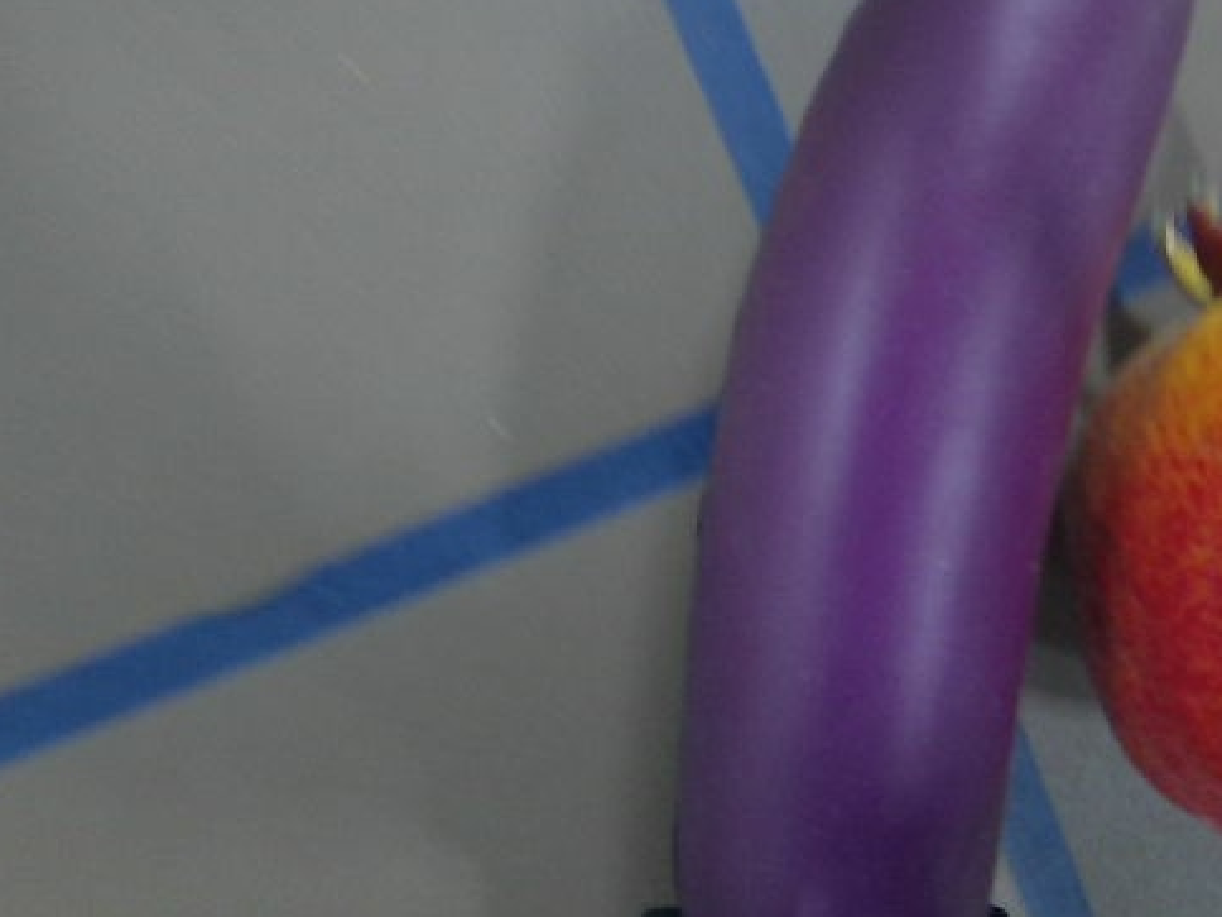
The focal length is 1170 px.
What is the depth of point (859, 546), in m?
0.132
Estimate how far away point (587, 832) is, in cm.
18.0
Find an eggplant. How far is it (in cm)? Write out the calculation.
Pixel: (985, 112)
Endpoints: (738, 322), (1075, 399)
Size in the image = √((1075 - 738)² + (399 - 322)²) = 346 px
True size ≈ 4.2 cm
Distance = focal length × true size / size in the image = 1170 × 4.2 / 346 = 14.2 cm
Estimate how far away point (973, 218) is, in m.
0.134
